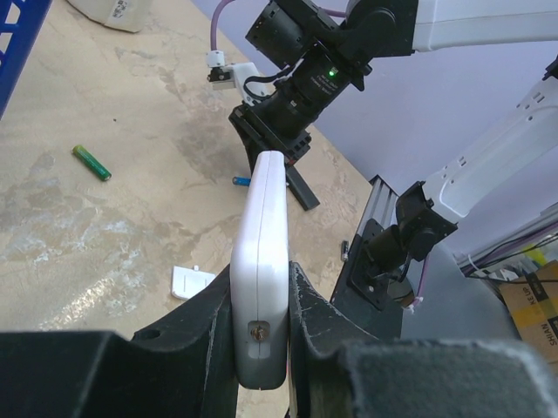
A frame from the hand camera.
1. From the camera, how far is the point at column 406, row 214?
0.49 meters
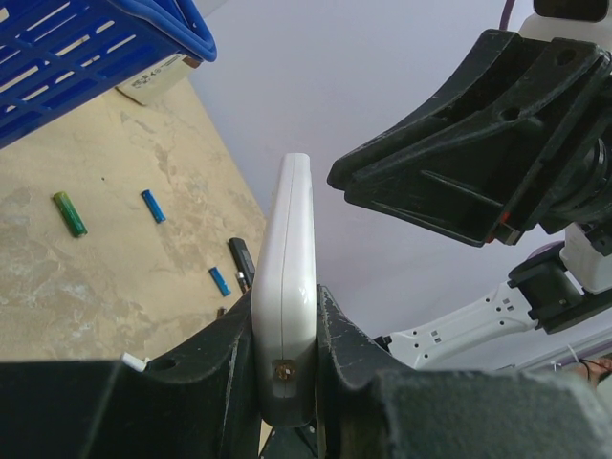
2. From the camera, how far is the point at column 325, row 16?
0.80 meters
